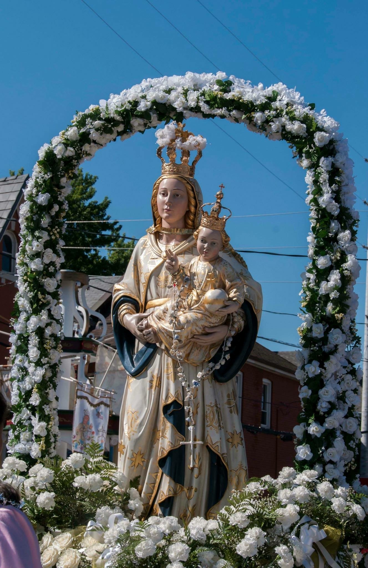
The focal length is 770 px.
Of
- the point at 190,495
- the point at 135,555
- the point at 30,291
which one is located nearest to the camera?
the point at 135,555

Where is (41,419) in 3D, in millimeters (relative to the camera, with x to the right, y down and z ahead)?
(-1417, 1345, 7625)

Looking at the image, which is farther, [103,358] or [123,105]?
[103,358]

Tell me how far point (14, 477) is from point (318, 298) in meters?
3.27

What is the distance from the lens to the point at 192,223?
7.54m

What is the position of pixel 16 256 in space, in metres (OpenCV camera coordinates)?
(-1.79, -0.29, 8.23)

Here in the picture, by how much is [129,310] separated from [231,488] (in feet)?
6.21

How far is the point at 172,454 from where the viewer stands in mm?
6789

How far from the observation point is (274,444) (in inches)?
1059

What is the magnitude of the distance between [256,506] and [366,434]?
9121mm

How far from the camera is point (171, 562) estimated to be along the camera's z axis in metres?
5.29

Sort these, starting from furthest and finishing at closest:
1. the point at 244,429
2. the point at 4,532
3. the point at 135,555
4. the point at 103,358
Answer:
the point at 244,429 > the point at 103,358 > the point at 135,555 > the point at 4,532

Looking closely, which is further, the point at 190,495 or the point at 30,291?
the point at 30,291

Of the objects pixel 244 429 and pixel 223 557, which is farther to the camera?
pixel 244 429

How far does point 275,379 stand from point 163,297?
20446mm

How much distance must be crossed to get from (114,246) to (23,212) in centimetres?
2078

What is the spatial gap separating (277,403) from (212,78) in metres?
20.6

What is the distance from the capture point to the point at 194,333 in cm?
688

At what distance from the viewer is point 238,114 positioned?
309 inches

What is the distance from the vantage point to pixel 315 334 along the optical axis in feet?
24.0

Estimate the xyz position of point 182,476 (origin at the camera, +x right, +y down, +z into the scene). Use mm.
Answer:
(-17, 1690, 6750)

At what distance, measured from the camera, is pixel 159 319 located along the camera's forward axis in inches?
275

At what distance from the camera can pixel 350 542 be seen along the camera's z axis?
6.47 m
